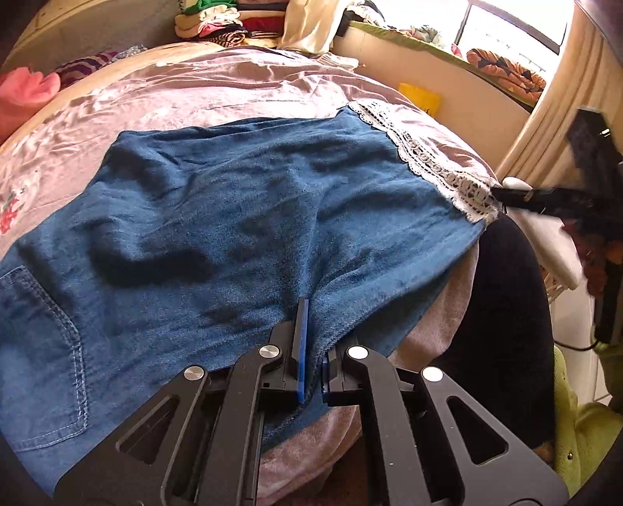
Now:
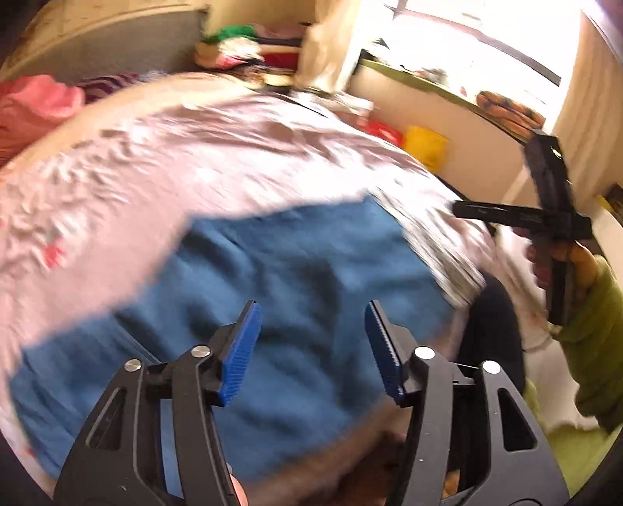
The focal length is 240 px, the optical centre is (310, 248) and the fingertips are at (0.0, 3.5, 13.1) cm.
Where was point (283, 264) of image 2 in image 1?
[224, 175]
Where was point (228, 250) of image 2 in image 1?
[155, 165]
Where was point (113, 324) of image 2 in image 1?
[11, 258]
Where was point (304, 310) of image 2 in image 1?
[247, 226]
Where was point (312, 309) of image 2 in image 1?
[258, 225]
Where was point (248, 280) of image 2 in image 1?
[175, 197]
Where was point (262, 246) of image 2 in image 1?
[200, 159]
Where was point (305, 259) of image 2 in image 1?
[254, 168]
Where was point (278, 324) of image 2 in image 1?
[206, 248]
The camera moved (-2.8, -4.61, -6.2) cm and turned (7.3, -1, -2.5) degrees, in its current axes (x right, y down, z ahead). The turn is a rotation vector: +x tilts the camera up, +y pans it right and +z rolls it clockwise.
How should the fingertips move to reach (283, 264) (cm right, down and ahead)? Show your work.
Same point in image 1: (224, 175)
Lens distortion: too large to triangulate
Estimated depth ≈ 20.8 cm
Right of the camera = (x − centre x) × depth ÷ focal length = (283 − 310) × 20.8 ÷ 240 = -2.3 cm
Down from the camera = (y − centre y) × depth ÷ focal length = (264 − 248) × 20.8 ÷ 240 = 1.4 cm
From the fingertips = (right, down, depth) − fingertips = (-2.3, 1.4, 20.8) − (0.0, 3.5, 13.1) = (-2.3, -2.1, 7.7) cm
Would the fingertips close on that exact spot? no
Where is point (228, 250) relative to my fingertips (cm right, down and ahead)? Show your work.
Same point in image 1: (155, 165)
Lens distortion: too large to triangulate
Estimated depth ≈ 20.1 cm
Right of the camera ≈ -7.2 cm
Down from the camera ≈ 0.2 cm
From the fingertips = (right, down, depth) − fingertips = (-7.2, 0.2, 20.1) − (0.0, 3.5, 13.1) = (-7.2, -3.3, 7.0) cm
Would the fingertips close on that exact spot? no
